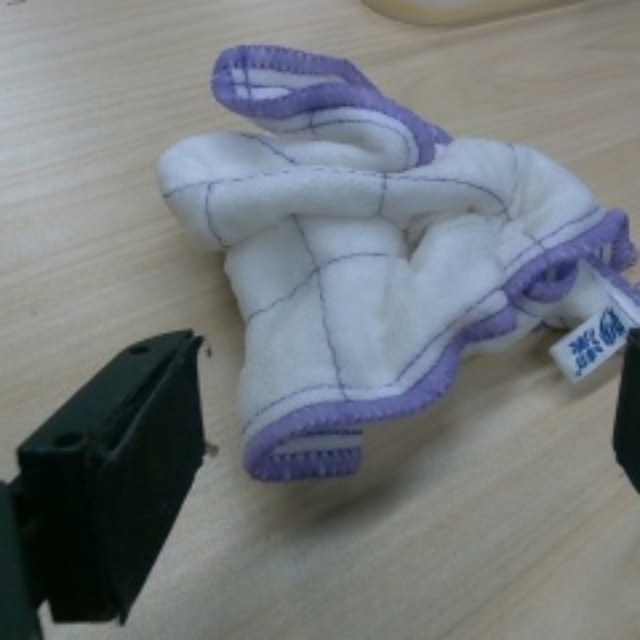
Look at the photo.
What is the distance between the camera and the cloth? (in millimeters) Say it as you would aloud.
One hundred fifty-two millimetres
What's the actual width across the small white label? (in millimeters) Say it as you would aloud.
Twelve millimetres
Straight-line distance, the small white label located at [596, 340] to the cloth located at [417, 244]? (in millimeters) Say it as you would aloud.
Sixty-one millimetres
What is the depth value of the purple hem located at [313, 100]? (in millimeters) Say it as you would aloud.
One hundred fifty-five millimetres
